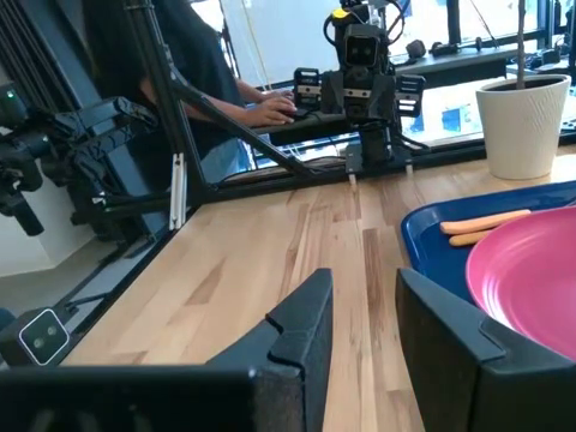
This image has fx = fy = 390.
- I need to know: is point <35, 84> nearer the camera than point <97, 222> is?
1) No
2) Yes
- 1
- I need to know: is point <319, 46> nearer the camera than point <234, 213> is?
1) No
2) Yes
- 1
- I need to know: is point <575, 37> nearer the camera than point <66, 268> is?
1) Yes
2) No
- 1
